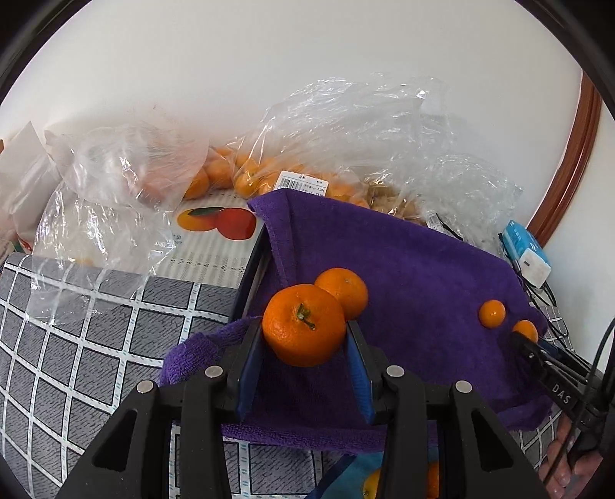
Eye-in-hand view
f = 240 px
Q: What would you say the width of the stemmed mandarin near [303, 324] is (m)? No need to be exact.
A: 0.04 m or so.
